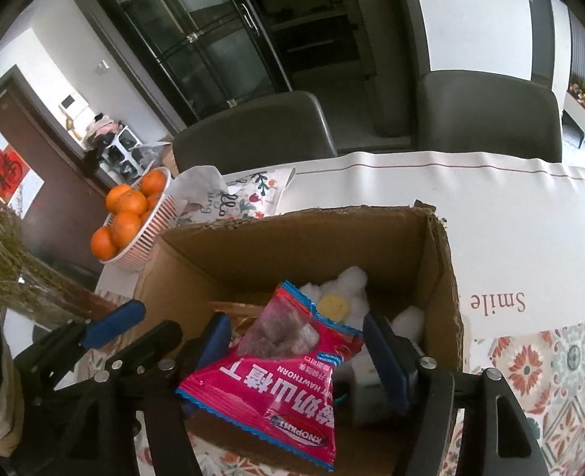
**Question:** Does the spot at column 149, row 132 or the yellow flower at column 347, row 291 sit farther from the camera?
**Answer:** the spot at column 149, row 132

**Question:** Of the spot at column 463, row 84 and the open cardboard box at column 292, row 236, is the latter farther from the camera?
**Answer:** nope

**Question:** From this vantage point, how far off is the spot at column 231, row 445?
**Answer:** 9.7 centimeters

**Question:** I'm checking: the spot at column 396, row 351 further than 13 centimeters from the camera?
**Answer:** nope

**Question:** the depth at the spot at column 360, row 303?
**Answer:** 18.4 centimeters

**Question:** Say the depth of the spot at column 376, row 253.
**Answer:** 17.1 centimeters

